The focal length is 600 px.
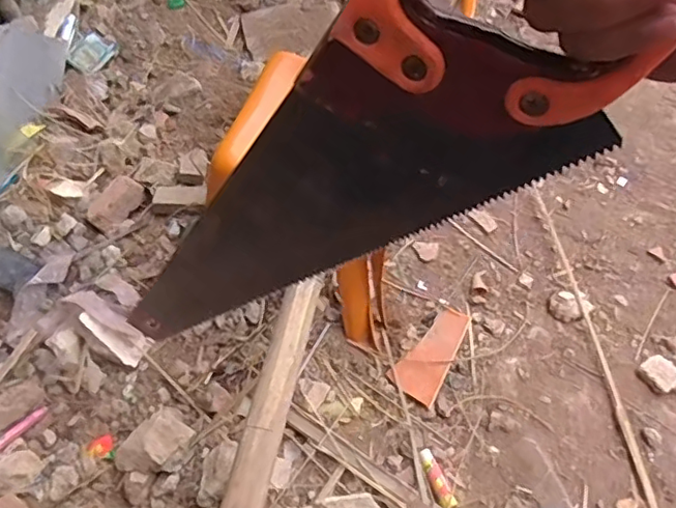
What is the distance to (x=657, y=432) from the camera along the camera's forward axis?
2.562ft

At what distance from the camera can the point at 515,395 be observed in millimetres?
812

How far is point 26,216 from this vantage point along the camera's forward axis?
91.4 centimetres

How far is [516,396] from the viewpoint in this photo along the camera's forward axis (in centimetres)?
81.1

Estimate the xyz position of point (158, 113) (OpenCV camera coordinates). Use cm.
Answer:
(-31.7, -24.8, 105.5)

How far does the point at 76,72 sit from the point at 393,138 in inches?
38.63

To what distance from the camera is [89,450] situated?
743mm

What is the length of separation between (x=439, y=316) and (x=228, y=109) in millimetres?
542

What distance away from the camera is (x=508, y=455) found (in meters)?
0.769

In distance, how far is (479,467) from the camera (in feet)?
2.499

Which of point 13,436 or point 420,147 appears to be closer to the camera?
point 420,147

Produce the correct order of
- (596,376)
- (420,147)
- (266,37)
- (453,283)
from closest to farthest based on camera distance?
(420,147), (596,376), (453,283), (266,37)

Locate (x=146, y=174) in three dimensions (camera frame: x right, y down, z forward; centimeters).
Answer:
(-30.9, -12.8, 96.0)

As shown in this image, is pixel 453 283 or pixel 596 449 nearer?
pixel 596 449

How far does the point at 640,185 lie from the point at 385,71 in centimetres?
91.8

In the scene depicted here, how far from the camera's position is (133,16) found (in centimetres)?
118.4

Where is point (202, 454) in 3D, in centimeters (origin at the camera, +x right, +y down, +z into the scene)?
(-16.9, 25.0, 74.3)

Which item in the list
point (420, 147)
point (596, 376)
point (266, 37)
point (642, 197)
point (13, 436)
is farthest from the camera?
point (266, 37)

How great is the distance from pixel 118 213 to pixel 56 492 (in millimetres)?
410

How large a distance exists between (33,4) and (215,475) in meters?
0.961

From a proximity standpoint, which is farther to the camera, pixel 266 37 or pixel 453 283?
pixel 266 37

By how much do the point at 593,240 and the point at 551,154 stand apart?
0.753m

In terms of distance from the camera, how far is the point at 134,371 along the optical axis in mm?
793
